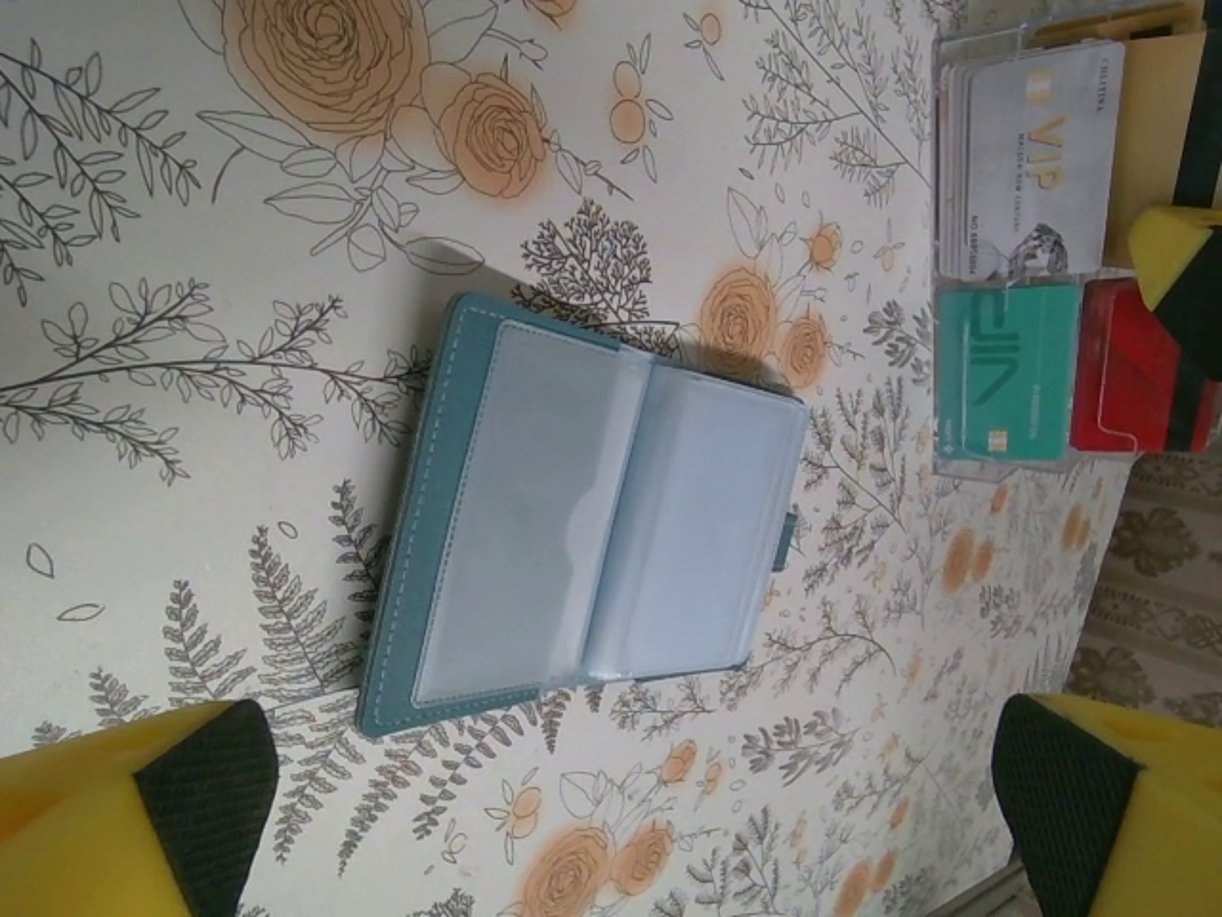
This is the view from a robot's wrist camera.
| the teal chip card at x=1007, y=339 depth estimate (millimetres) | 327 |
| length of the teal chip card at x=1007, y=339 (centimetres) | 8.2 |
